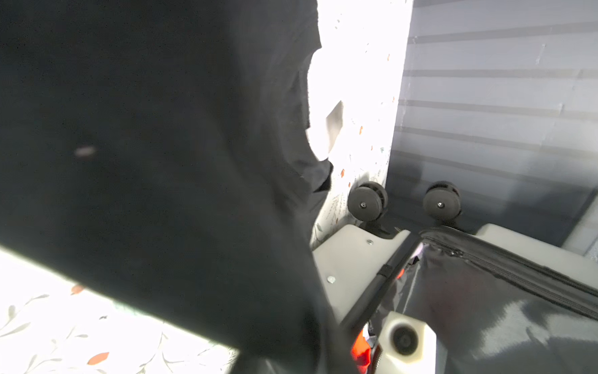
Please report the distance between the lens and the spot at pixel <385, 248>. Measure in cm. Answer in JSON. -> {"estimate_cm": 31.9}
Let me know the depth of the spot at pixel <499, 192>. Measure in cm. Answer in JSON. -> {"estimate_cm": 48.2}
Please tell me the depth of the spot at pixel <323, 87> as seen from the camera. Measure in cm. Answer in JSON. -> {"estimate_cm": 25.7}
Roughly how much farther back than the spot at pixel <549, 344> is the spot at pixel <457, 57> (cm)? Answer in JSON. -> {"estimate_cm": 10.9}
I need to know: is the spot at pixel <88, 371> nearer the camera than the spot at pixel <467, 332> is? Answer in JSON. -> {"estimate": true}
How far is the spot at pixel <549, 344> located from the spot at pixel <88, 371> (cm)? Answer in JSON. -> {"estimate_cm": 54.4}
